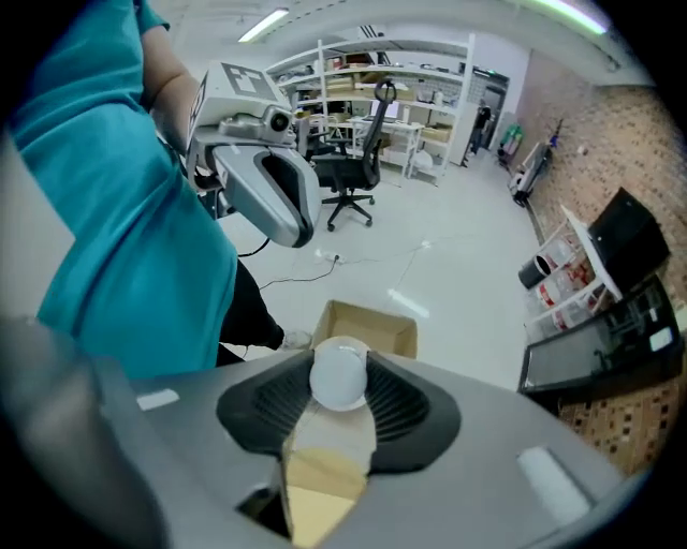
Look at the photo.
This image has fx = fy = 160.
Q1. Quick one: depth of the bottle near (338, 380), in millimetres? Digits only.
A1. 94

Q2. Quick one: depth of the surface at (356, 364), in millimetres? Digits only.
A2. 95

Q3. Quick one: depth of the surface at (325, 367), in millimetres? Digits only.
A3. 96

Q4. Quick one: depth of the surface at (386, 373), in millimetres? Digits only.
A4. 82

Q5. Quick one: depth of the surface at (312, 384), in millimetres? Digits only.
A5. 95

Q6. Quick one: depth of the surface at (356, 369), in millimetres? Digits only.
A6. 95

